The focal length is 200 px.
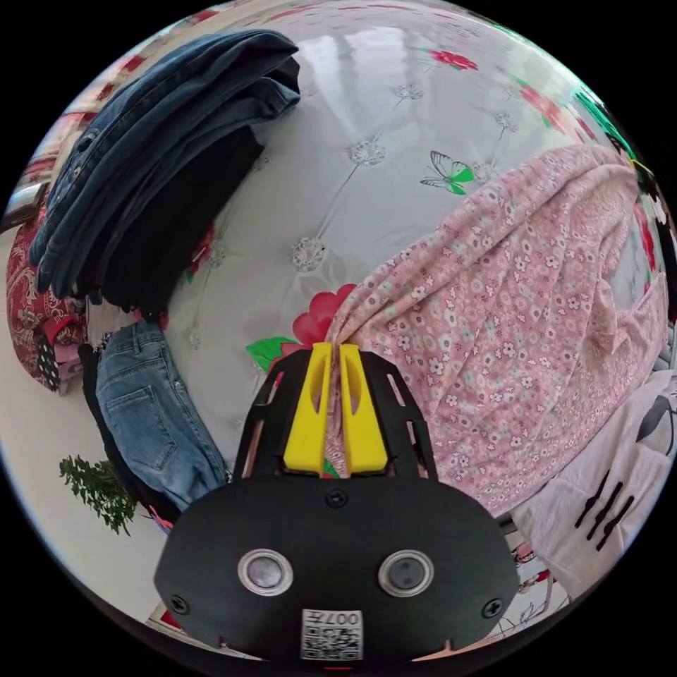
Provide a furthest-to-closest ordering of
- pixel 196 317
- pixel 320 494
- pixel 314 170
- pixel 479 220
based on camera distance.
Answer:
pixel 196 317
pixel 314 170
pixel 479 220
pixel 320 494

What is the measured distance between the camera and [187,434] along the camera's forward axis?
268mm

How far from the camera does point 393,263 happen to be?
0.492ft

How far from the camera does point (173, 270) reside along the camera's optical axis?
0.199m

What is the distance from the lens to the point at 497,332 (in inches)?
6.20

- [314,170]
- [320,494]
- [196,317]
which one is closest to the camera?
[320,494]

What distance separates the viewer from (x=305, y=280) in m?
0.188

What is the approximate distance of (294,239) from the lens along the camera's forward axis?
0.180 meters

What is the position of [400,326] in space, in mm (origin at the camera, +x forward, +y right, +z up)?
(175, 54, 17)

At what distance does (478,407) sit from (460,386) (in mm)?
33

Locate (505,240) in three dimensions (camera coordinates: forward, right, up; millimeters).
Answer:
(131, 153, 97)

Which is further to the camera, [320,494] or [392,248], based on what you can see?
[392,248]

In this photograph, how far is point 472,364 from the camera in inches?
6.70

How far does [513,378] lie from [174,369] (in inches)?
18.43

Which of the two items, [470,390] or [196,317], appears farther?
[196,317]

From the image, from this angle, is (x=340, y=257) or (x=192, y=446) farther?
(x=192, y=446)

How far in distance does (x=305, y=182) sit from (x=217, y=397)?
302 millimetres

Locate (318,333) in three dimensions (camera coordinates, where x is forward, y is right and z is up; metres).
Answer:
(0.198, -0.023, 0.011)

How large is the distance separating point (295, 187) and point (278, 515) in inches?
9.76

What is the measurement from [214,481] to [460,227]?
51.7cm

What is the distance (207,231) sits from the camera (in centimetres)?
19.5

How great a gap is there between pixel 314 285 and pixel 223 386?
0.622 feet

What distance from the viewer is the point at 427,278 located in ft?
0.500
